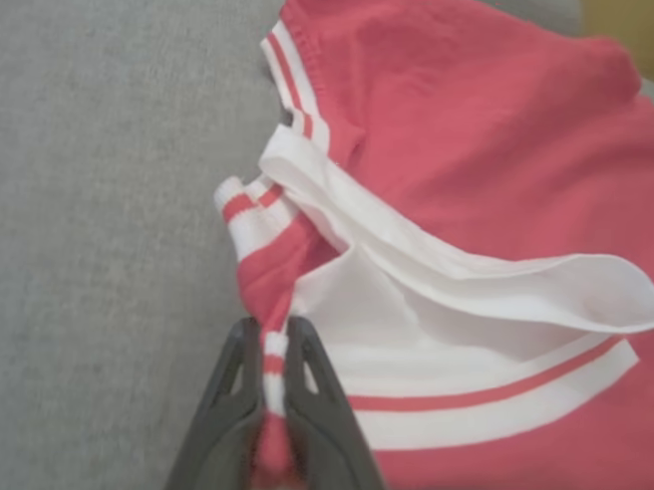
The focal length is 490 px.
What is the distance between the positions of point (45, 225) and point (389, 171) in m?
0.128

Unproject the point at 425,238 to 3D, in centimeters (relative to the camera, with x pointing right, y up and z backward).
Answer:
(3.0, 0.2, -15.5)

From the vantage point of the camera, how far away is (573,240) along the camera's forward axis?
0.766ft

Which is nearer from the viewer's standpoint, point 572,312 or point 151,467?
point 151,467

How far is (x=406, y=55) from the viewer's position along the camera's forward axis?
0.765 feet

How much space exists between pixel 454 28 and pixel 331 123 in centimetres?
8.4

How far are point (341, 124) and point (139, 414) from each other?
13.6cm

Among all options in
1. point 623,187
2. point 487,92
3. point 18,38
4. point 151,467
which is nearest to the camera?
point 151,467

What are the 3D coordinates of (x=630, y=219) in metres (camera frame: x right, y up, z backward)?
(0.154, 0.012, -0.265)

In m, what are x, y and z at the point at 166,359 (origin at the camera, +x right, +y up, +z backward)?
(-0.047, -0.034, -0.138)

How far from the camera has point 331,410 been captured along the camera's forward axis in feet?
0.252

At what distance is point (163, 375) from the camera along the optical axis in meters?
0.136

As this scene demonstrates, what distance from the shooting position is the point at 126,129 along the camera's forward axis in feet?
0.568

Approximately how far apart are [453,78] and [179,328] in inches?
6.82

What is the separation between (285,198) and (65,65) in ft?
0.351

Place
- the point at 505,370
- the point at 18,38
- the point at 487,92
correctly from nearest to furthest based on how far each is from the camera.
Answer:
the point at 505,370
the point at 18,38
the point at 487,92

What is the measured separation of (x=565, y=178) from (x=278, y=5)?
6.63 inches

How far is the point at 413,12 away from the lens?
233mm

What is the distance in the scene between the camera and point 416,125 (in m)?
0.221

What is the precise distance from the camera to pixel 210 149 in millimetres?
184

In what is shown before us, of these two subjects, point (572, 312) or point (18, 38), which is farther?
point (18, 38)

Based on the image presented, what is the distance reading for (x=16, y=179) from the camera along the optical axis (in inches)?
5.72

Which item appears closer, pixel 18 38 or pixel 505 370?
pixel 505 370
